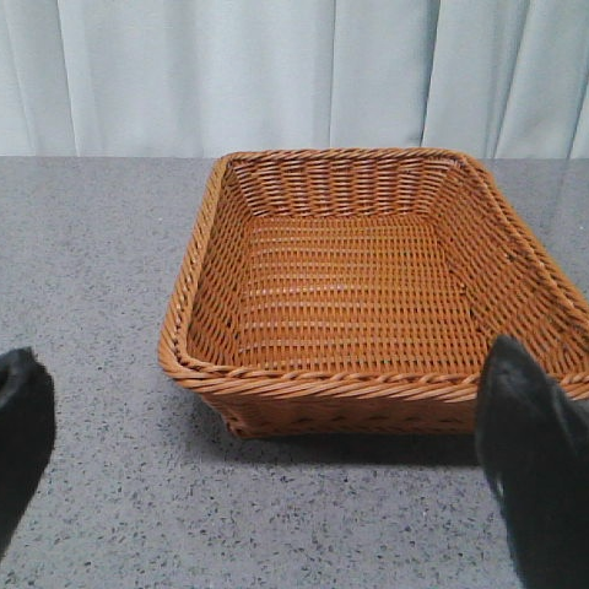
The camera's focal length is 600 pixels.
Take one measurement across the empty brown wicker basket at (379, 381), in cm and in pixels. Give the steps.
Real span ~ 24.3 cm
Opposite edges: (172, 295), (575, 287)
Span in the image = sqrt((575 - 172)**2 + (295 - 287)**2) = 403 px
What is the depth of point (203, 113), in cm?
74.0
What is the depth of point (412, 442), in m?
0.344
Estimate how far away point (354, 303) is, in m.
0.448
